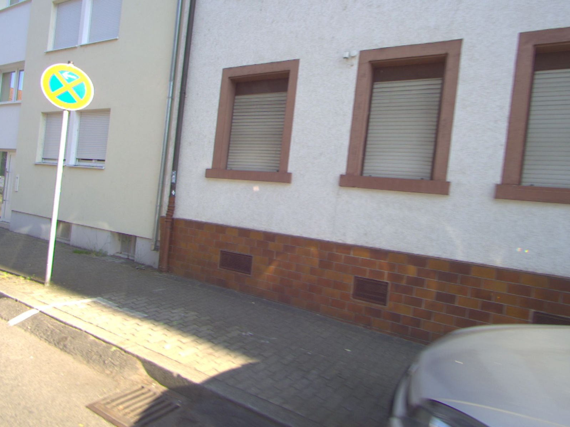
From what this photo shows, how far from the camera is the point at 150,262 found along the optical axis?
7.07 metres

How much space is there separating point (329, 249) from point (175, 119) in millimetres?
3913

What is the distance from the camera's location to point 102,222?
7912 millimetres

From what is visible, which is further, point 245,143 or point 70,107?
point 245,143

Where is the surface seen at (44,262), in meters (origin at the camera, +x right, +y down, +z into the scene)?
(-4.32, 0.86, 6.56)

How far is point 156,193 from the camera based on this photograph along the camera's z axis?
23.0ft

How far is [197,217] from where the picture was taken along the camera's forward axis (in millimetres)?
6323

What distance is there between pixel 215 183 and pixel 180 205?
0.88 meters

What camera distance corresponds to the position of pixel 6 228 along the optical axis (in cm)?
1035

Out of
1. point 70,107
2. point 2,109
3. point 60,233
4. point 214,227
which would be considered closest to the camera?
point 70,107

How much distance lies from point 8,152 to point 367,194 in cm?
1106

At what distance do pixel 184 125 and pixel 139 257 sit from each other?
8.93 feet

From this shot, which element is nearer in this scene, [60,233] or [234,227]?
[234,227]

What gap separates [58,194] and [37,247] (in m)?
1.38

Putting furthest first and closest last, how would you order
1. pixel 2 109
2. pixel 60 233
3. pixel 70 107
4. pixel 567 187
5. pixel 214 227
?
1. pixel 2 109
2. pixel 60 233
3. pixel 214 227
4. pixel 70 107
5. pixel 567 187

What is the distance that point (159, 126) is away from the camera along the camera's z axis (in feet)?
23.4

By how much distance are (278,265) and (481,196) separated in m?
2.90

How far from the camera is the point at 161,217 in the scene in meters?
6.69

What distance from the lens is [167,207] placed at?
6649 millimetres

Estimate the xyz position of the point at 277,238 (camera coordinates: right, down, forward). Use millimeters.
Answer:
(-110, 366, 5334)

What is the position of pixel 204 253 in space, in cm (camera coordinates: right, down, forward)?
(-138, 66, 611)

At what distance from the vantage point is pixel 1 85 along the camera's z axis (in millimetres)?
10986

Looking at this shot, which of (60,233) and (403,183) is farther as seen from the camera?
(60,233)
